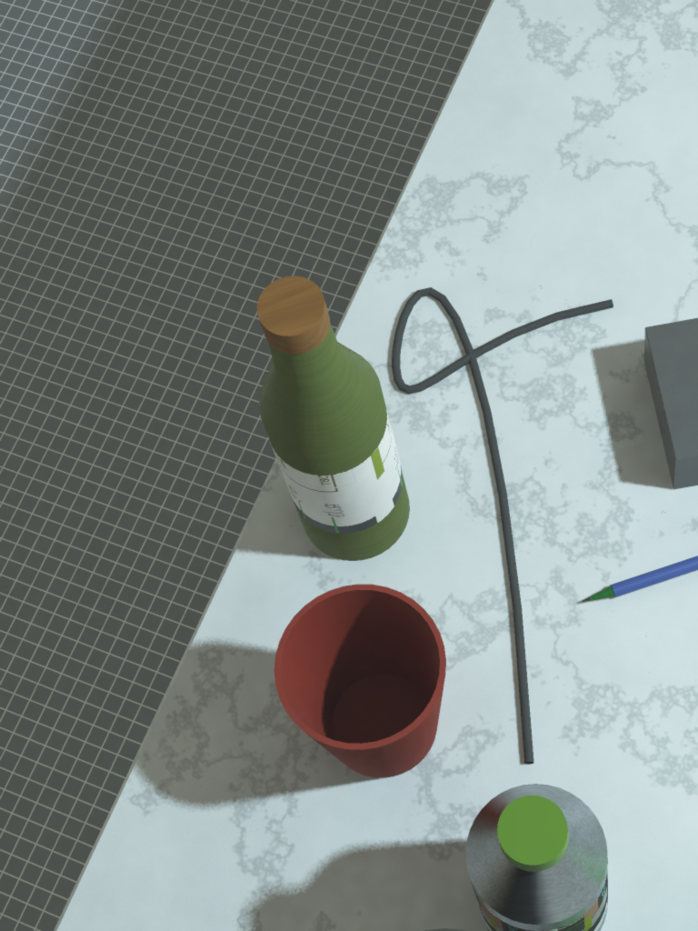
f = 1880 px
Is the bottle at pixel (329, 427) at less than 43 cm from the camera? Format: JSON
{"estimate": false}
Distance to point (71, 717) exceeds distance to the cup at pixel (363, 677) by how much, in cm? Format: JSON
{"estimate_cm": 78.3}
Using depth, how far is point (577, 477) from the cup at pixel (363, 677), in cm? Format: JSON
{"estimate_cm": 16.1}
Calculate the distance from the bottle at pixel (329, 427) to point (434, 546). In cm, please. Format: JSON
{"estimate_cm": 15.9}
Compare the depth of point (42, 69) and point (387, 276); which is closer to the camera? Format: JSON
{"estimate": "point (387, 276)"}
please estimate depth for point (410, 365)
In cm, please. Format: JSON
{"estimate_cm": 106.3}
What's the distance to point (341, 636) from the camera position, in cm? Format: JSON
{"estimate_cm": 94.3}
